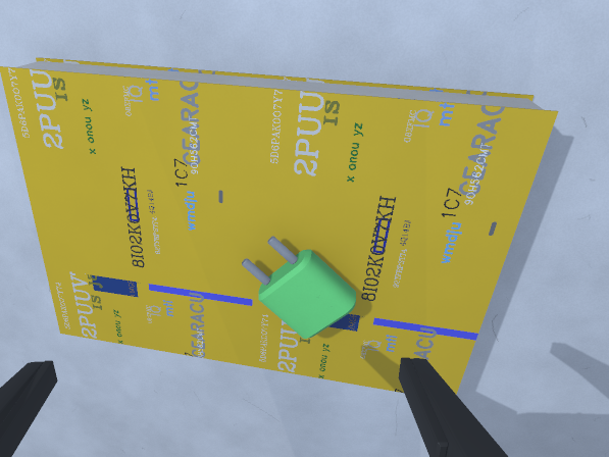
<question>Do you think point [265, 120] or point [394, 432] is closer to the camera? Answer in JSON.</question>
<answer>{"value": "point [265, 120]"}</answer>
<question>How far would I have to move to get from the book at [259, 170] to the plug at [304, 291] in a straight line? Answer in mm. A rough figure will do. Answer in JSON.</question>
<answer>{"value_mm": 60}</answer>
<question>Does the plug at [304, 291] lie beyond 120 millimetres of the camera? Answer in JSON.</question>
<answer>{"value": true}</answer>
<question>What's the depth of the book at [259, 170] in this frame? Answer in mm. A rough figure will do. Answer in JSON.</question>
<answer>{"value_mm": 204}</answer>
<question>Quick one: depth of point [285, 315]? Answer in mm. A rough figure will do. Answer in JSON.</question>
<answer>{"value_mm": 222}</answer>
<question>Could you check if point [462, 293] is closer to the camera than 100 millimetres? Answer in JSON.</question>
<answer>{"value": false}</answer>
